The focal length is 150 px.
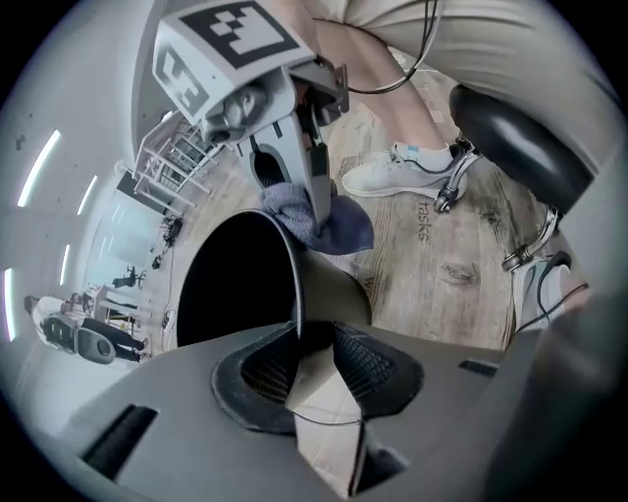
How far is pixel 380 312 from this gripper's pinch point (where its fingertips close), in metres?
0.219

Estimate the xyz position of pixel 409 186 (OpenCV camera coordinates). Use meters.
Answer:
(0.224, -0.152, 0.299)

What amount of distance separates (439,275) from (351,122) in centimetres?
75.0

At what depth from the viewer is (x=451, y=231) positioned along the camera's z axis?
25.2cm

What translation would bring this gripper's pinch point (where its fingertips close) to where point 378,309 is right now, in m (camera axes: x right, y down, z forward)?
(0.123, 0.067, 0.169)

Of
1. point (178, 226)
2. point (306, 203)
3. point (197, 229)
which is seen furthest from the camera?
point (178, 226)

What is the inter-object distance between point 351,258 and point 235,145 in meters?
0.308

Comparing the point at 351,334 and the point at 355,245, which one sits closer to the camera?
the point at 351,334

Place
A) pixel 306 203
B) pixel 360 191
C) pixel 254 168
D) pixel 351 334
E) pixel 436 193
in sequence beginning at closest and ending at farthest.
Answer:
pixel 351 334
pixel 306 203
pixel 254 168
pixel 436 193
pixel 360 191

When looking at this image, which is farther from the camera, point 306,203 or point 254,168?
point 254,168

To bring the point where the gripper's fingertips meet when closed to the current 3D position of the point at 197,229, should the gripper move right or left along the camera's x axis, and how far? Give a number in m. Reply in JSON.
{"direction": "left", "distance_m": 0.951}

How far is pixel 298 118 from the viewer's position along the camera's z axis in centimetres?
7.9

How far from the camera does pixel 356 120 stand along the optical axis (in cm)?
55.9

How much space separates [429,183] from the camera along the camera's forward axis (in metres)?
0.257

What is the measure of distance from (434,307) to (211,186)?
6.108 feet

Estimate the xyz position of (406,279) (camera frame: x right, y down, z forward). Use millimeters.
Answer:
(188, 60, 272)

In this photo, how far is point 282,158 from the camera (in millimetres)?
105

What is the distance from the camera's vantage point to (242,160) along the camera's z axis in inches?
5.24

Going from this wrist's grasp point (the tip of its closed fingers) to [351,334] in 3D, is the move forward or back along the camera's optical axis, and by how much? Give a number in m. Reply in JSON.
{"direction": "back", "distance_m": 0.028}

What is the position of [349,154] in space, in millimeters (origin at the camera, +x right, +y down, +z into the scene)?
(130, -357, 482)

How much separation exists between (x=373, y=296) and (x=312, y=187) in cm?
26.5

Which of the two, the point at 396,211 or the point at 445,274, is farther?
the point at 396,211

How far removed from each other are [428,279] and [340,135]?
0.659 m

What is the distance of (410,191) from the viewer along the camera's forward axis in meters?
0.328

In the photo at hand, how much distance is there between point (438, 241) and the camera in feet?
0.862

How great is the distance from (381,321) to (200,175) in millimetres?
3088

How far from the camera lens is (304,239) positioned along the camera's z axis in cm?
11.9
